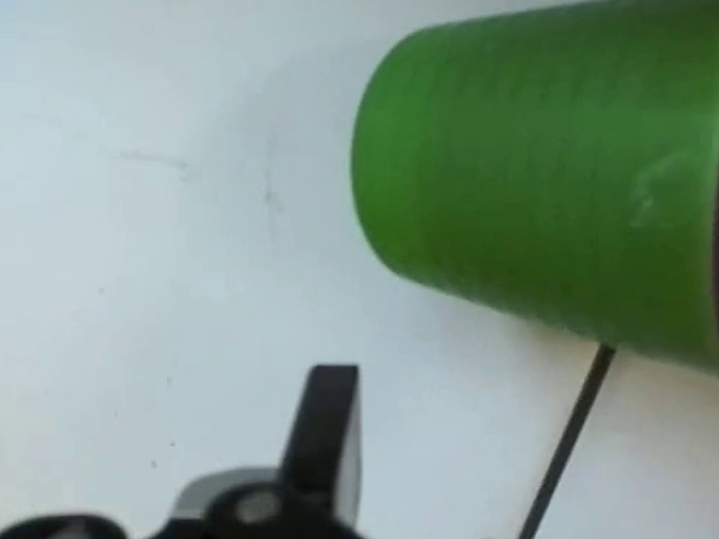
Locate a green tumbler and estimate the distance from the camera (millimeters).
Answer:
(542, 174), 179 millimeters

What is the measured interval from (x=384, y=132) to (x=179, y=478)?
19.3cm

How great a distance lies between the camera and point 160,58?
0.304m

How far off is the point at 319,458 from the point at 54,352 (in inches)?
10.40

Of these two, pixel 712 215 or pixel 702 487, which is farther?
pixel 702 487

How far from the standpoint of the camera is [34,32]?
32.8 cm

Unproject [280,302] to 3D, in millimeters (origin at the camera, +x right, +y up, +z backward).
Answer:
(-23, -10, -311)

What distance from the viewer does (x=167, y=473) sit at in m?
0.364

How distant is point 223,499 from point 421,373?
17.9cm

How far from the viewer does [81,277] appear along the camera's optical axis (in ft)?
1.156

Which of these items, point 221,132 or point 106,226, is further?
point 106,226

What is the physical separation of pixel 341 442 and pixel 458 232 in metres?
0.076

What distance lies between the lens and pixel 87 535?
11.0cm

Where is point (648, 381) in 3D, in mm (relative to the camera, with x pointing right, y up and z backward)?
(71, -28, -257)

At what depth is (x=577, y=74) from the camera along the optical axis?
0.177m

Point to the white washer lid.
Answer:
(84, 239)

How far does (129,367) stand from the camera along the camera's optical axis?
1.163 feet

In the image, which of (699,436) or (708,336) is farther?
(699,436)

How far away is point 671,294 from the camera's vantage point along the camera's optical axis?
168 mm
